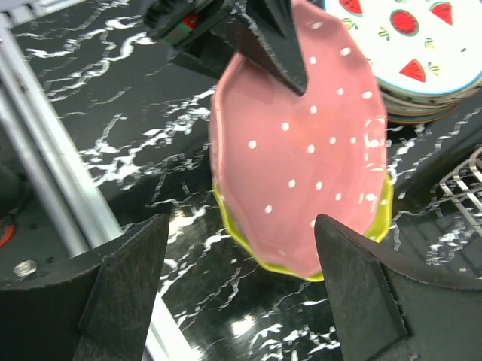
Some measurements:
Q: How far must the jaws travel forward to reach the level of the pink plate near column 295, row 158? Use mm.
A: 72 millimetres
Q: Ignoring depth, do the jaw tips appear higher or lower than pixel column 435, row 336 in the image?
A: higher
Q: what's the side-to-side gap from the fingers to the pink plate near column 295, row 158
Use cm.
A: 4.0 centimetres right
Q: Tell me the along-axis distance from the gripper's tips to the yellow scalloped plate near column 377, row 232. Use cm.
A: 8.0 centimetres
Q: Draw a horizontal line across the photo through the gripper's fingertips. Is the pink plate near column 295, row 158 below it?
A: no
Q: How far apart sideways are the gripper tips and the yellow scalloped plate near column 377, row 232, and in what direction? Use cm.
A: 14.4 centimetres right
